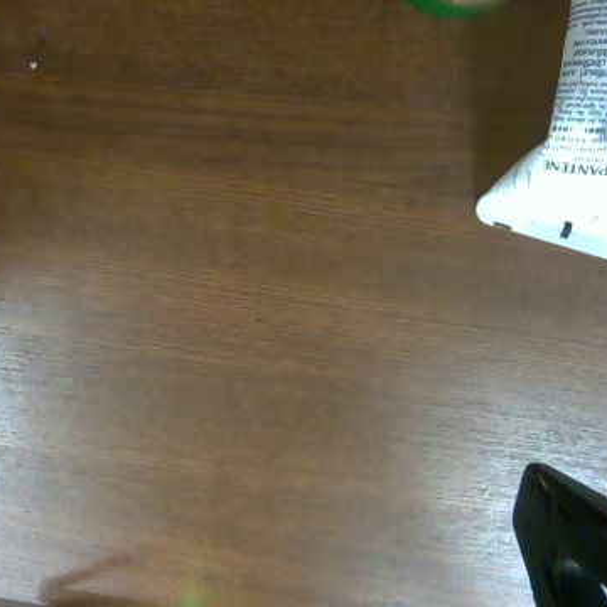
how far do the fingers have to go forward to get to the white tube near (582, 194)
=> approximately 0.131 metres
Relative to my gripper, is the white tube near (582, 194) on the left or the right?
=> right
